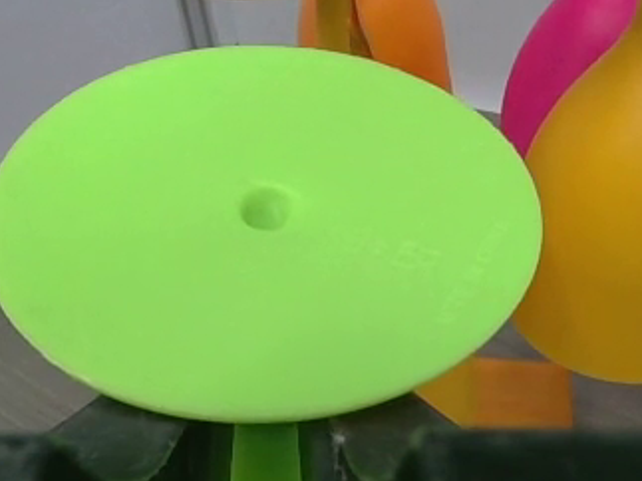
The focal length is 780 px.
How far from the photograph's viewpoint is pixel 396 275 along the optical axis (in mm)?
98

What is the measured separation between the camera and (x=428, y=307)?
0.095m

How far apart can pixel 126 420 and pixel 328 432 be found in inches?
0.87

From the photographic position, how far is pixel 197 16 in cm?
94.6

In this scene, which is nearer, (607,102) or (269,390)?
(269,390)

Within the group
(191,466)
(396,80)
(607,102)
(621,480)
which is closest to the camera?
(621,480)

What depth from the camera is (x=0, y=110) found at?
77.5cm

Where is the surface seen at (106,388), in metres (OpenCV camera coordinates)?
(-0.024, 0.016, 0.085)

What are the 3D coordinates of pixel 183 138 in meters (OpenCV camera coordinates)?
(-0.020, -0.015, 0.114)

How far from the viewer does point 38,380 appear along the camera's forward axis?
1.868 feet

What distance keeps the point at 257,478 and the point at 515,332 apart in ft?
1.530

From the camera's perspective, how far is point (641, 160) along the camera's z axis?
9.50 inches

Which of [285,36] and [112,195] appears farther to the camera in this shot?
[285,36]

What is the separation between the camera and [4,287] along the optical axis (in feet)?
0.302

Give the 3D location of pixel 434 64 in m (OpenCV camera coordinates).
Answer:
(0.059, -0.093, 0.413)

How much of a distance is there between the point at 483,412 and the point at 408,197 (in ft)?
1.280

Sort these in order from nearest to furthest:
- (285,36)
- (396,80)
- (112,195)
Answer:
(112,195) < (396,80) < (285,36)

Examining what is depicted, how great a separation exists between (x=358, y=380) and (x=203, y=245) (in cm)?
2.7

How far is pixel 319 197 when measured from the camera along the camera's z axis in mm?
107

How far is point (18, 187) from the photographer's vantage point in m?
0.103

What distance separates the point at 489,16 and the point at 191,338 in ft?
2.340

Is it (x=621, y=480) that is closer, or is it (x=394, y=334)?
(x=621, y=480)

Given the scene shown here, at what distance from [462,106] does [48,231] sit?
0.064 m
